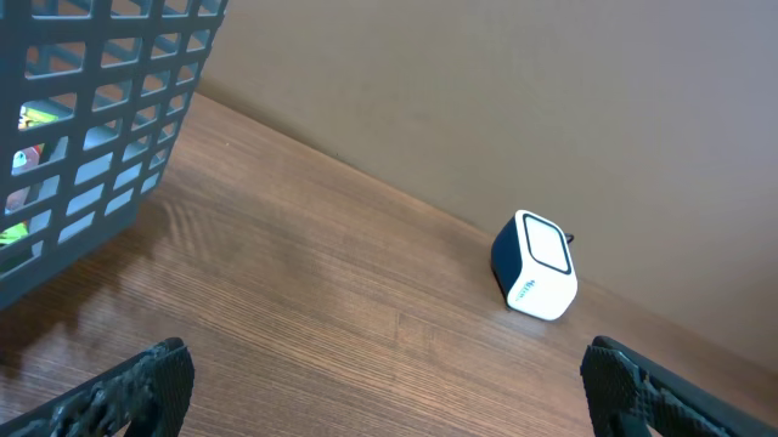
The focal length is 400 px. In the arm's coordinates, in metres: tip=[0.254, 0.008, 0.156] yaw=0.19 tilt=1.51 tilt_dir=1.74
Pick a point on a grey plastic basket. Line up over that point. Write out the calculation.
Grey plastic basket: at (114, 107)
Where the gripper would land: below the picture
Error right in the picture ≈ -0.138 m
Error up in the picture ≈ 0.134 m
Picture right, in the arm's axes = (cos(yaw), sin(yaw)) = (cos(0.19), sin(0.19)) = (0.982, 0.189)
Picture up, in the arm's axes = (-sin(yaw), cos(yaw)) = (-0.189, 0.982)
Move = error right × picture right + error up × picture up = -0.138 × (0.982, 0.189) + 0.134 × (-0.189, 0.982) = (-0.161, 0.106) m
Target = tip + move = (0.254, 0.008) + (-0.161, 0.106) = (0.093, 0.114) m
Length of the move = √((-0.161)² + 0.106²) = 0.193 m
Lined up before the move (within 0.02 m)? 0.193 ≥ 0.02, so no
